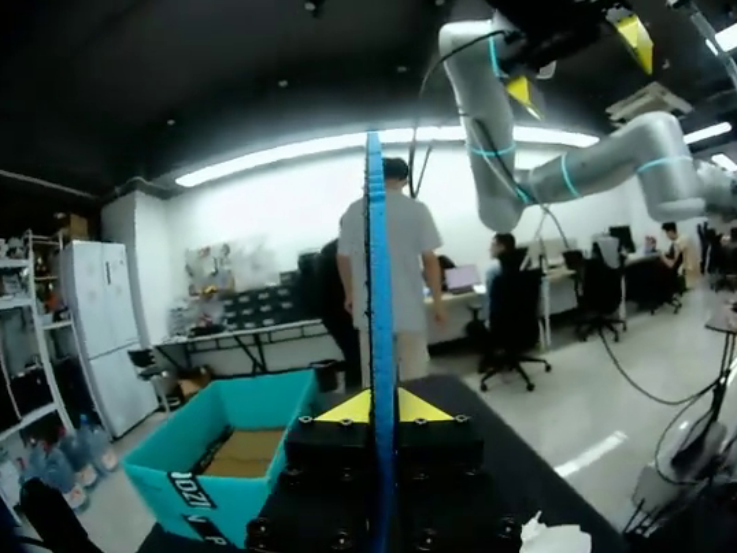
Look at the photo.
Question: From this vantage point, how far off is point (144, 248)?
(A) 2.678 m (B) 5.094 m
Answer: (A) 2.678 m

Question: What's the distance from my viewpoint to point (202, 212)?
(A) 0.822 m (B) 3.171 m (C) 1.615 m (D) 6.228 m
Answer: (B) 3.171 m

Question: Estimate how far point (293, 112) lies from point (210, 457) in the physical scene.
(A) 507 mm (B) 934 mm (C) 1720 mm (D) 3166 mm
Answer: (D) 3166 mm

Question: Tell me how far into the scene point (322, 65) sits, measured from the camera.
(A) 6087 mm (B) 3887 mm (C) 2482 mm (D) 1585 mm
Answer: (C) 2482 mm

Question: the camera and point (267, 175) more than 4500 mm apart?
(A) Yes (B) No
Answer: (B) No

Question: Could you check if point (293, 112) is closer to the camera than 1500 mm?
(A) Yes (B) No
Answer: (B) No

